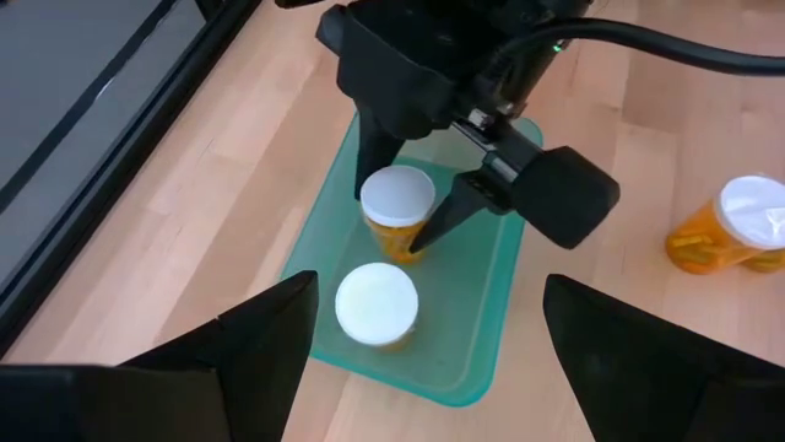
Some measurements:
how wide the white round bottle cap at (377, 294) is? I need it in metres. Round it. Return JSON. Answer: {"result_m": 0.04}
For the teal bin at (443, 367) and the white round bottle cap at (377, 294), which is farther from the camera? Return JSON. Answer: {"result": "teal bin"}
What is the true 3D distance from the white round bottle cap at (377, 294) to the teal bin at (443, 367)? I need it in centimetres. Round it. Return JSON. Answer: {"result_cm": 8}
